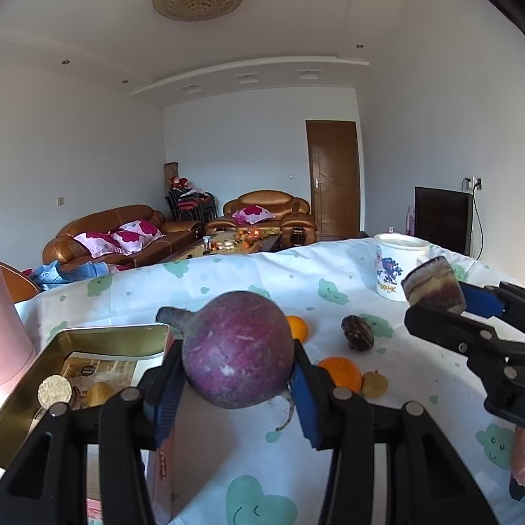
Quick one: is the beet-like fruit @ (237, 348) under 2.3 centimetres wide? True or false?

False.

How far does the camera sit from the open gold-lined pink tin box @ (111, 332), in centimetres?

26.0 centimetres or so.

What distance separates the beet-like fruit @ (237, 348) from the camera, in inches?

Maybe 3.2 inches.

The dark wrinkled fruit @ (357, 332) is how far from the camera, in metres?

0.246 metres from the camera.

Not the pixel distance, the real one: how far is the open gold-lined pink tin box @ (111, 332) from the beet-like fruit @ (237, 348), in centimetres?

Just about 23.0 centimetres.

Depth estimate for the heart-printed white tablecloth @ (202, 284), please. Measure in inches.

Its depth is about 15.4 inches.

